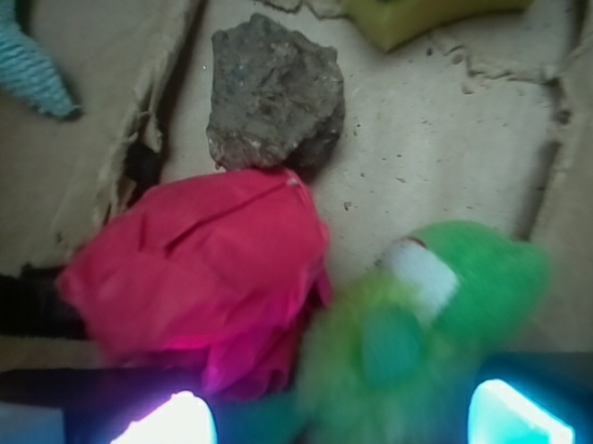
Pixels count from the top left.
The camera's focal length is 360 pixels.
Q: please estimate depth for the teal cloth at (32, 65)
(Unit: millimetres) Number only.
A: 85
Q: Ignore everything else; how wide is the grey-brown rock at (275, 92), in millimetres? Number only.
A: 31
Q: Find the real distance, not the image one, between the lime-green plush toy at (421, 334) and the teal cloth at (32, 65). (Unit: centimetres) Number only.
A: 12.0
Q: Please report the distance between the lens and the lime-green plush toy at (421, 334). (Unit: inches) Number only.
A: 2.8
